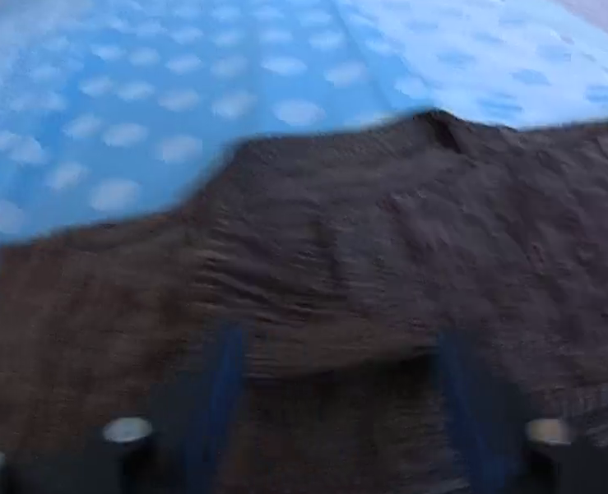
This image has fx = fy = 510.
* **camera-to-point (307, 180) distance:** 262 mm
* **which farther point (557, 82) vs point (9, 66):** Point (9, 66)
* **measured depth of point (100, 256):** 257 mm
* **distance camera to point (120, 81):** 430 mm
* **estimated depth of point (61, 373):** 201 mm
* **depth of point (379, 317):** 198 mm
